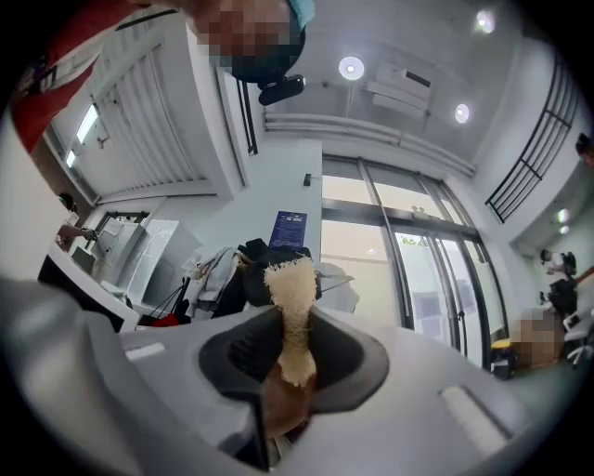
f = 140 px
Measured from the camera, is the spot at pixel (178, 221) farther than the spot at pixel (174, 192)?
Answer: No
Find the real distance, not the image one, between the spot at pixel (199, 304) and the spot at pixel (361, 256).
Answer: About 1.65m
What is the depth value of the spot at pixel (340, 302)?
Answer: About 0.72m
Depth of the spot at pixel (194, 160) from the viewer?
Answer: About 1.48m
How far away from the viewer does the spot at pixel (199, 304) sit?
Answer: About 0.62m
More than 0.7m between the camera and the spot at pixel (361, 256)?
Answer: Yes
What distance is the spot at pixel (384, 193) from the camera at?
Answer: About 2.32m
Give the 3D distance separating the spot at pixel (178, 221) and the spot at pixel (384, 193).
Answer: About 3.03m
